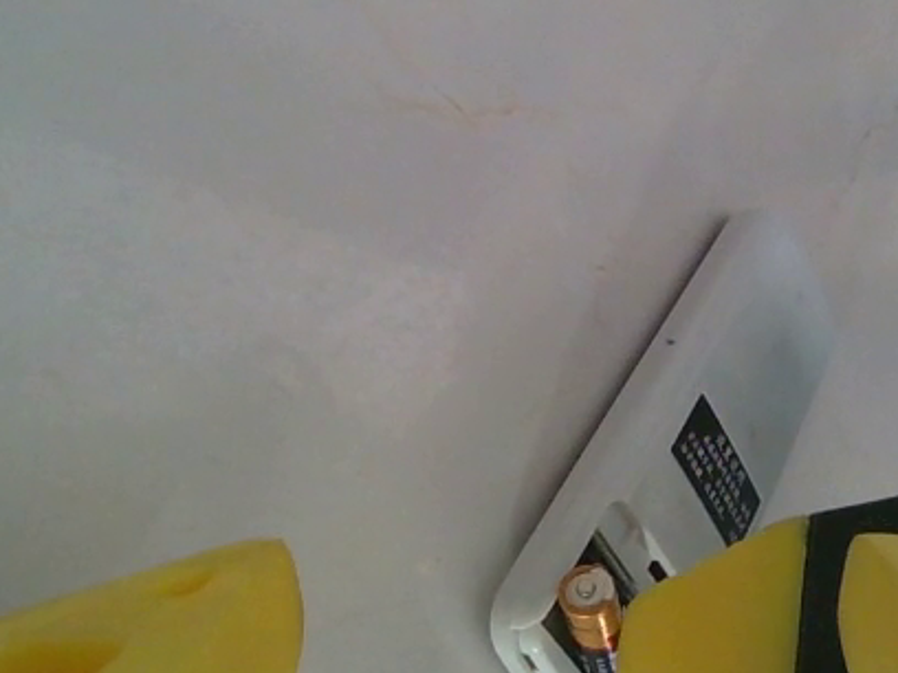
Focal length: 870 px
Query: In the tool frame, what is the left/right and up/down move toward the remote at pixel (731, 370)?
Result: It's 3.8 centimetres right and 3.8 centimetres down in the gripper's frame.
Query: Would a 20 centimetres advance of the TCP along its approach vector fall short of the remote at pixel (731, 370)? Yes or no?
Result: no
